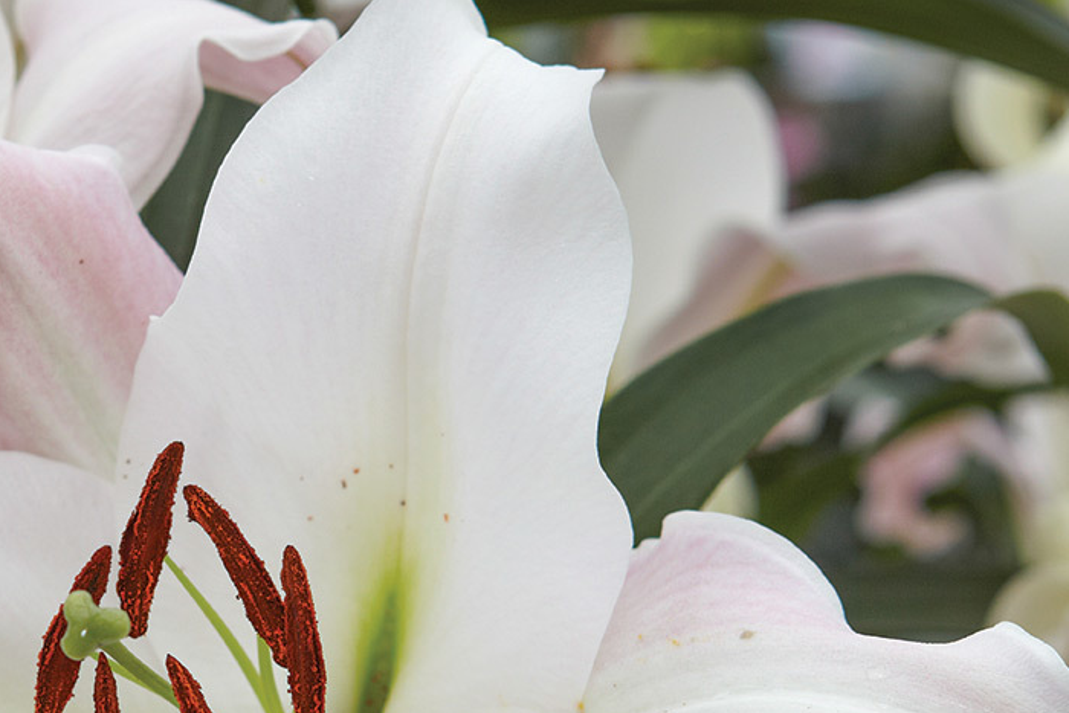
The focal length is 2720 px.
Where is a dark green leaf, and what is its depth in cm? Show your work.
Pixel: (758, 382)
Edge pixels: (607, 471), (961, 280)
Size in the image = sqrt((961 - 607)^2 + (471 - 280)^2) = 402 px
Real size ≈ 6.7 cm
Depth = focal length * real size / size in the image = 2720 * 6.7 / 402 = 45.3 cm
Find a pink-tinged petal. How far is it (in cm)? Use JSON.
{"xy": [413, 362], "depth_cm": 38.0}
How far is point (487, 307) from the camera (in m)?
0.369
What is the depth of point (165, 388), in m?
0.384
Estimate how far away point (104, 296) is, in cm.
38.9
